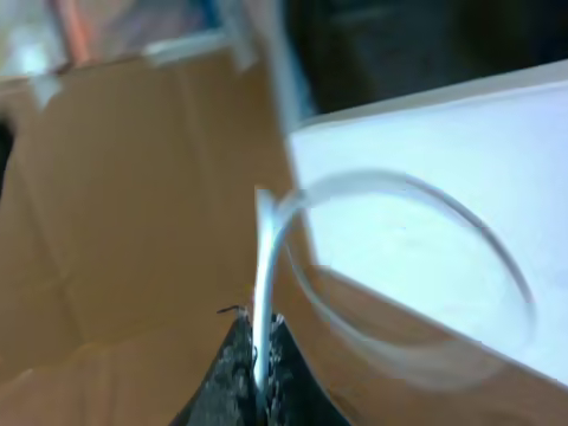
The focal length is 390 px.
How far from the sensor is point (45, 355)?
81.0 cm

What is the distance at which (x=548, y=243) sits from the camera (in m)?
0.46

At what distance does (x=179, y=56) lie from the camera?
85.5 centimetres

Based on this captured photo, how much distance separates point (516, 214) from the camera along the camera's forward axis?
19.18 inches

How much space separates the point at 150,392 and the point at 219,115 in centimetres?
60.8

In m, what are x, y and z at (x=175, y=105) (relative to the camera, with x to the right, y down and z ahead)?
(-0.250, -0.247, 0.864)

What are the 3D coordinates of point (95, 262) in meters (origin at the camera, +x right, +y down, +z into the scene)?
(-0.425, 0.111, 0.830)

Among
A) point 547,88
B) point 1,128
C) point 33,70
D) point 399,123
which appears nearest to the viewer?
point 1,128

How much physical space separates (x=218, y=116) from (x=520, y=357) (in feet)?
2.41

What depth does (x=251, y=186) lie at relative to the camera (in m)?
0.96

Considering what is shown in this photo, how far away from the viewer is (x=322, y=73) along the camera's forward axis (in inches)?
38.03

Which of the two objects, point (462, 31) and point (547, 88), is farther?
point (462, 31)

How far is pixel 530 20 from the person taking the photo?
1174 mm

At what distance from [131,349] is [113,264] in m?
0.19

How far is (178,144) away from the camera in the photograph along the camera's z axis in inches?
34.47

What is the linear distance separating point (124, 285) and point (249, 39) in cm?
65.5

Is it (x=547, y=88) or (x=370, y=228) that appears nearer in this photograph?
(x=547, y=88)

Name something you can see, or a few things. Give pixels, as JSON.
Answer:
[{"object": "white cable", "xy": [263, 253]}]
